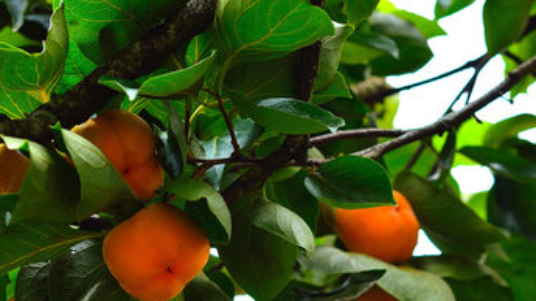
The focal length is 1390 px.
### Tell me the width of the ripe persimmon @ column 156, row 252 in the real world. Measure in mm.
about 68 mm

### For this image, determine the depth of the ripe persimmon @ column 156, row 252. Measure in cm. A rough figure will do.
about 89 cm

